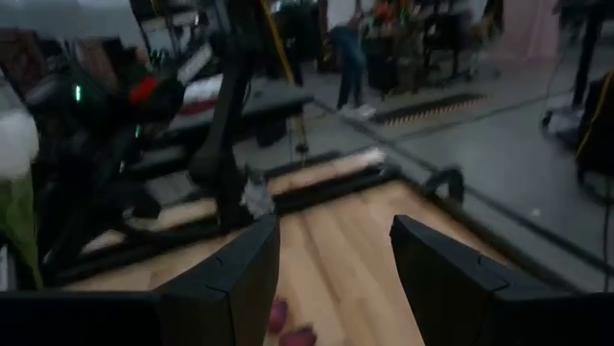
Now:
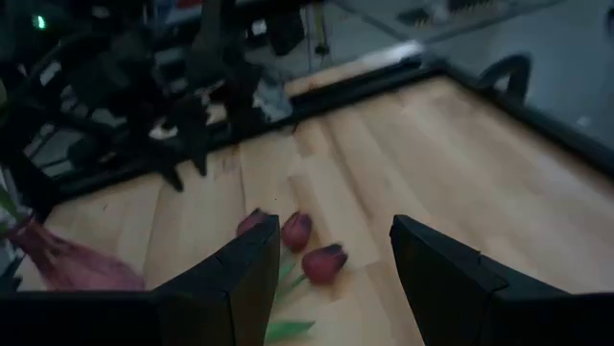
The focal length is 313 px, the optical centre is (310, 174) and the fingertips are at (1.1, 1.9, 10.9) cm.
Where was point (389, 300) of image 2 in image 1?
out of view
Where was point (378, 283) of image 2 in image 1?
out of view
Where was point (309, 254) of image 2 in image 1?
[284, 335]
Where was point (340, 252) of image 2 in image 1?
[310, 333]
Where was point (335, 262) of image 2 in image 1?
[306, 341]
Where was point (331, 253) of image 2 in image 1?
[302, 334]
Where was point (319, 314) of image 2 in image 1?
out of view
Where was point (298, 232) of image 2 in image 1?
[276, 315]
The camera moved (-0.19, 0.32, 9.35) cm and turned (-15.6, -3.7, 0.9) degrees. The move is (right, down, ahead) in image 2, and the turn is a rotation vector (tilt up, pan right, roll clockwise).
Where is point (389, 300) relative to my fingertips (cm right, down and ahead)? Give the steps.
Same point in image 1: out of view, so can't triangulate
Depth ≈ 28.2 cm
Right of the camera = (x - centre x) · depth / focal length = (389 - 310) · 28.2 / 313 = 7.1 cm
Down from the camera = (y - centre y) · depth / focal length = (300 - 174) · 28.2 / 313 = 11.4 cm
Offset = (right, down, depth) - fingertips = (7.1, 11.4, 28.2) - (1.1, 1.9, 10.9) = (6.0, 9.5, 17.3) cm
Is that point where the fingertips would close? no
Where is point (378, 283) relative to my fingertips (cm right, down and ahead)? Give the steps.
Same point in image 1: out of view, so can't triangulate
Depth ≈ 29.6 cm
Right of the camera = (x - centre x) · depth / focal length = (378 - 310) · 29.6 / 313 = 6.4 cm
Down from the camera = (y - centre y) · depth / focal length = (283 - 174) · 29.6 / 313 = 10.3 cm
Offset = (right, down, depth) - fingertips = (6.4, 10.3, 29.6) - (1.1, 1.9, 10.9) = (5.3, 8.4, 18.7) cm
Is that point where the fingertips would close? no
